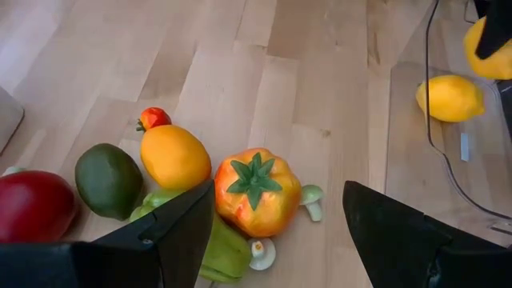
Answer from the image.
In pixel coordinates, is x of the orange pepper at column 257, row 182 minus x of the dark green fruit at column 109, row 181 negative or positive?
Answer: positive
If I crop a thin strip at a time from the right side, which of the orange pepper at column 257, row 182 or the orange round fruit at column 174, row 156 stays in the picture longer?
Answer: the orange round fruit
